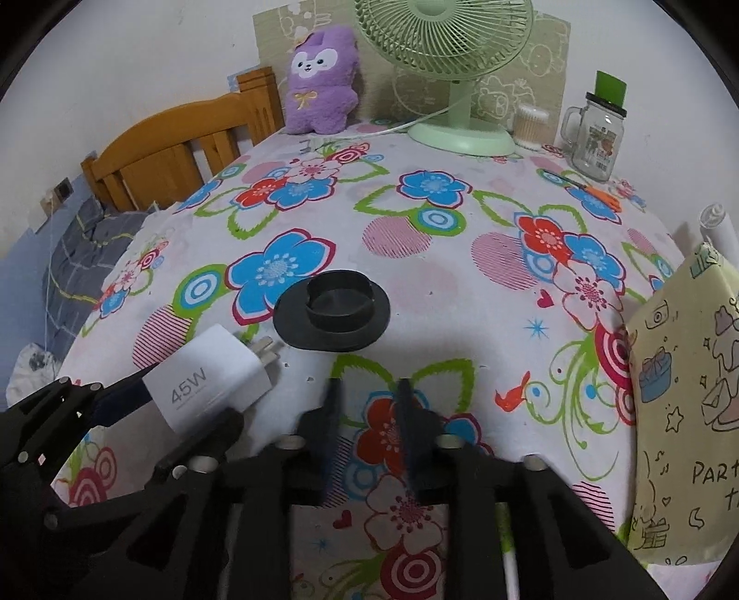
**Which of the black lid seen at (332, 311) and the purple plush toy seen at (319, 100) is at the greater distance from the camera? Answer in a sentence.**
My answer is the purple plush toy.

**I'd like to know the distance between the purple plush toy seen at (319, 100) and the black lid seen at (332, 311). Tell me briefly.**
About 40.1 cm apart.

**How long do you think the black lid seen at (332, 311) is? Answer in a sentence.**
My estimate is 7.4 cm.

